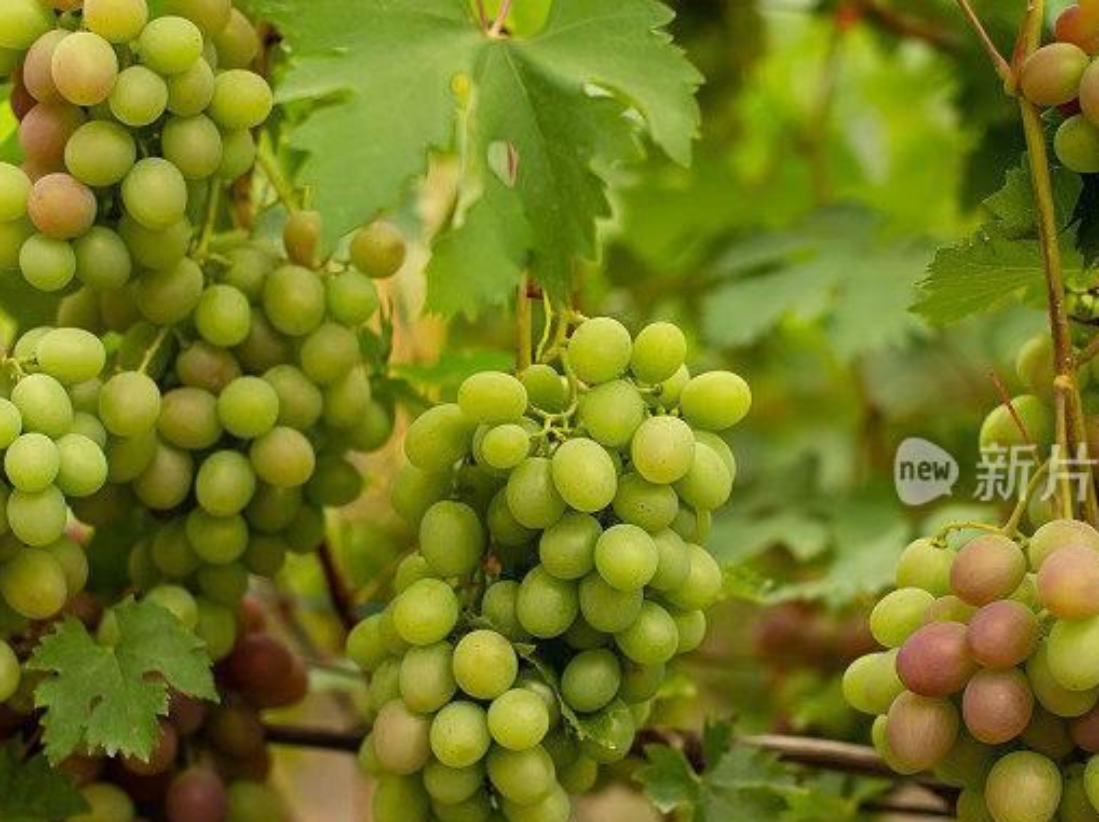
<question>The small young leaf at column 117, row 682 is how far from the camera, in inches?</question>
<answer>Close to 27.9 in.</answer>
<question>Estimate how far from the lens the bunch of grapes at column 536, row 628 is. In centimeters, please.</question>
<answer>The bunch of grapes at column 536, row 628 sits about 66.8 cm away.</answer>
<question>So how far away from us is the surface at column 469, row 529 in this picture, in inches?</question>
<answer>The depth is 27.0 in.</answer>
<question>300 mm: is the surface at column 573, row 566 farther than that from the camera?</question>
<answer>yep</answer>
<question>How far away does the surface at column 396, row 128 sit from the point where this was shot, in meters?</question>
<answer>Somewhere near 0.669 m.</answer>
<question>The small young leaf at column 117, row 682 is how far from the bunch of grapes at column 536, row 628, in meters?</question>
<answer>They're about 0.150 m apart.</answer>
